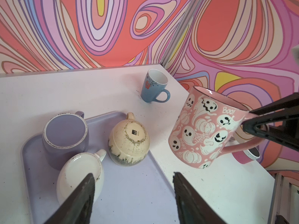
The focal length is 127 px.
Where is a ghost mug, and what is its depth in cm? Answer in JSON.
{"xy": [209, 130], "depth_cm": 19.0}
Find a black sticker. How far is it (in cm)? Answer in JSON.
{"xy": [133, 132], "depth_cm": 28.5}
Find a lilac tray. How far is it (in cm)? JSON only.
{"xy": [129, 193], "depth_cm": 28.8}
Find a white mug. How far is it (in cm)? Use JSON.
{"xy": [79, 169], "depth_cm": 19.2}
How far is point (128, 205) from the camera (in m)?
0.273
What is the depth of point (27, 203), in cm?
22.5
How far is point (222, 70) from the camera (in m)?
0.598
